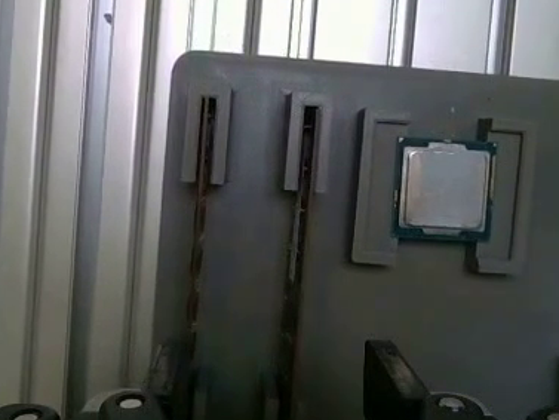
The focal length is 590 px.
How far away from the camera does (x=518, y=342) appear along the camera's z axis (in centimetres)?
23.8

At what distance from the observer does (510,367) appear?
0.239 meters

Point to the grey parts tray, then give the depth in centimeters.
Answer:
(255,83), 21.7 centimeters

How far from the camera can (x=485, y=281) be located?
0.767ft

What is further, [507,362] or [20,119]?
[507,362]

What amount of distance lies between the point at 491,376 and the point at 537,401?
0.021 metres

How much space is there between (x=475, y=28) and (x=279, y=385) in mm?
156

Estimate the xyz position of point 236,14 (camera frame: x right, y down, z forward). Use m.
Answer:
(-0.017, -0.075, 0.220)

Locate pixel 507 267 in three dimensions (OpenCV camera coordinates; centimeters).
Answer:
(8.4, 2.1, 22.4)

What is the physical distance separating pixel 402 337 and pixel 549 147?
91 millimetres

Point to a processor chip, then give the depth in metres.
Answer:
(444,186), 0.216 metres

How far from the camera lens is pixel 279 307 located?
22.9cm

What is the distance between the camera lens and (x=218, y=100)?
0.660 feet

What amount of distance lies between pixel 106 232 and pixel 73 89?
57mm

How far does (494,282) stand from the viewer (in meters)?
0.234

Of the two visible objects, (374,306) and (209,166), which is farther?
(374,306)

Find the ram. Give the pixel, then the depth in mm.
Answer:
(295, 257), 217 mm

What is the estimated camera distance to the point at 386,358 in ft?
0.454

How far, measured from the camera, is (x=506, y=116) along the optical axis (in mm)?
225
